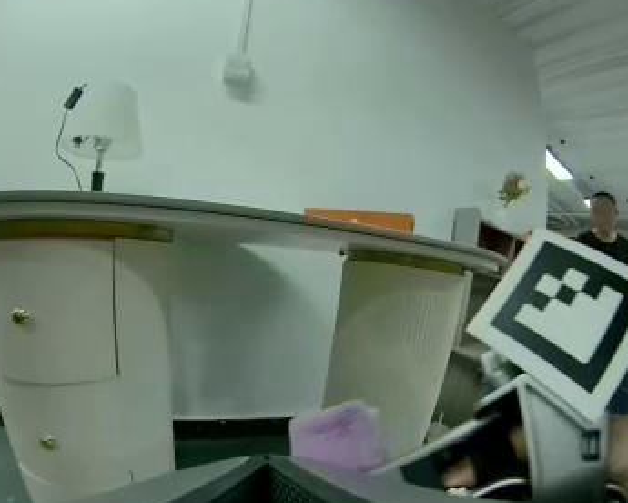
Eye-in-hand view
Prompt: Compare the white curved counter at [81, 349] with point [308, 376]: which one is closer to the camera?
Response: white curved counter at [81, 349]

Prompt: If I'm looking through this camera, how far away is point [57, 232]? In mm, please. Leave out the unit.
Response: 295

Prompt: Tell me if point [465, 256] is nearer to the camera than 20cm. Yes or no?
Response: no

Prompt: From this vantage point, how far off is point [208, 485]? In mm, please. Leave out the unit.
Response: 61

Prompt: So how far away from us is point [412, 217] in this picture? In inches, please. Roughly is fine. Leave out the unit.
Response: 26

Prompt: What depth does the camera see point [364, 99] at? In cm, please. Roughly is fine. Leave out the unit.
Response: 110

